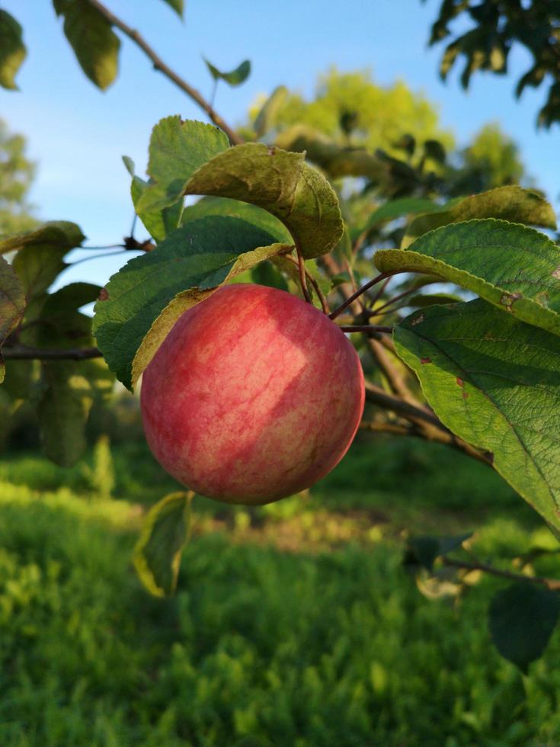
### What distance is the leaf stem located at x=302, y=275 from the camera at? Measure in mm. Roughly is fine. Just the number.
315

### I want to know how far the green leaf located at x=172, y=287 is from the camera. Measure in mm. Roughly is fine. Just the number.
306

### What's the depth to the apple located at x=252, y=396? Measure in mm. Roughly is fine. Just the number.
299

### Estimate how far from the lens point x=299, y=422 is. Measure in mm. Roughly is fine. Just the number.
302

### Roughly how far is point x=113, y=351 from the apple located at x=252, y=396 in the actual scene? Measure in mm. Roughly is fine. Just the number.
44

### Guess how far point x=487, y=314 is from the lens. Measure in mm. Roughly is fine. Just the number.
293

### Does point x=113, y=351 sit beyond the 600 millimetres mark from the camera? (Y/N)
N

